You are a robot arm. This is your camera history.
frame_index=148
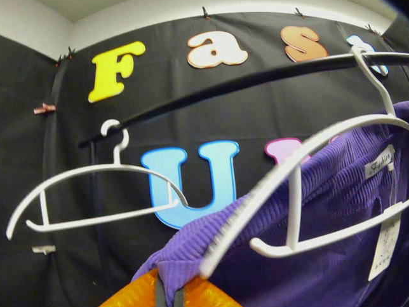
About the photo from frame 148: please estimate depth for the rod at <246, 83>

20.5 cm, roughly.

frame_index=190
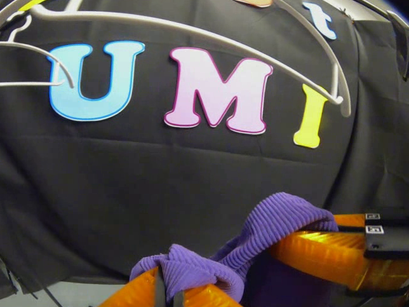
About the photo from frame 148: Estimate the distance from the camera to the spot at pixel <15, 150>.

About 55.4 cm from the camera.

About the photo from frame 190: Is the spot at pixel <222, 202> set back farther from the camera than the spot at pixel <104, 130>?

yes

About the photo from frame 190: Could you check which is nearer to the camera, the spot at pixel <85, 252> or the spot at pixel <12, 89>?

The spot at pixel <12, 89> is in front.

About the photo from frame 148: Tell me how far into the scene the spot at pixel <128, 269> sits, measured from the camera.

Close to 53.8 cm.

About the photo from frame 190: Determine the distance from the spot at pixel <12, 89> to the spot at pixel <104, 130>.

About 38.9 cm, straight-line.

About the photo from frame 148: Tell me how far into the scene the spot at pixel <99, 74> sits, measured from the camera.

Looks like 76.7 cm.

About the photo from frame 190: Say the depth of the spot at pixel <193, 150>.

Approximately 56.9 cm.

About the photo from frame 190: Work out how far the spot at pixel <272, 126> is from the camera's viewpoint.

Looks like 61.6 cm.

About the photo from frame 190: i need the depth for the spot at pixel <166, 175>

It's roughly 56.5 cm from the lens.

